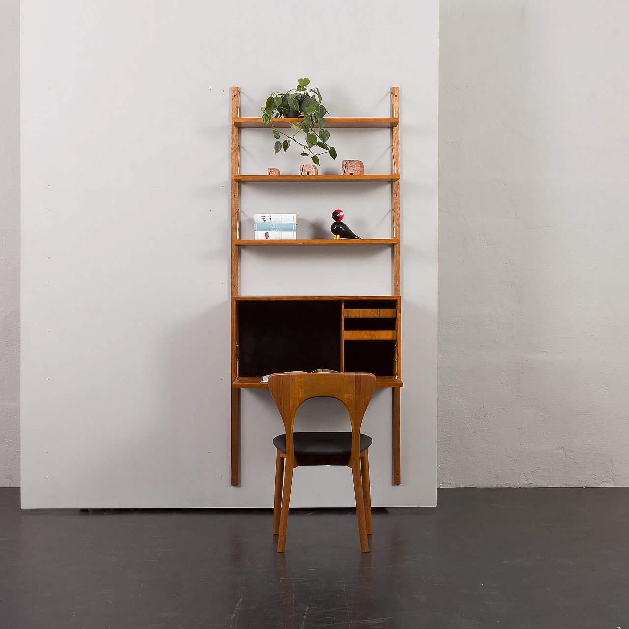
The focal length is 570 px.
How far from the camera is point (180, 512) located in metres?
3.37

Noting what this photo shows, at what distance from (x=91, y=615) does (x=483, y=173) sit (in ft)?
11.0

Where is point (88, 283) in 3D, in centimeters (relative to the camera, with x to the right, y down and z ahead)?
(-135, -19, 341)

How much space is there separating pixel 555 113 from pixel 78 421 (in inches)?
144

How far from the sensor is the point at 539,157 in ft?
12.7

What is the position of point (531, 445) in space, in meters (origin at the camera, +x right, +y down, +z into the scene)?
(1.47, 0.89, 3.88)

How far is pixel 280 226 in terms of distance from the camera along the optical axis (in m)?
3.26

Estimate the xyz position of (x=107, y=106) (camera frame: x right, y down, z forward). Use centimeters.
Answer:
(-123, -124, 339)

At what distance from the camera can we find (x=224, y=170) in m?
3.41

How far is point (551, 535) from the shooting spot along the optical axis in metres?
2.98

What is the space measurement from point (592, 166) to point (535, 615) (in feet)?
9.63

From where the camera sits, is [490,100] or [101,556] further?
[490,100]

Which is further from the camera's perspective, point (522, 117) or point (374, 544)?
point (522, 117)

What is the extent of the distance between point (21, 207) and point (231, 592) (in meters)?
2.48

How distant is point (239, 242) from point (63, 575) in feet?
6.12

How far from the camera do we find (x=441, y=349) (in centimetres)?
390

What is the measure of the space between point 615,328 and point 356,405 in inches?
88.0

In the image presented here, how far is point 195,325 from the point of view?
343cm

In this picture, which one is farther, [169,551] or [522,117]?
[522,117]

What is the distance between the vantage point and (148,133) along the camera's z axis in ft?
11.1

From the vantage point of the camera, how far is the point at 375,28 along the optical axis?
3.39 meters
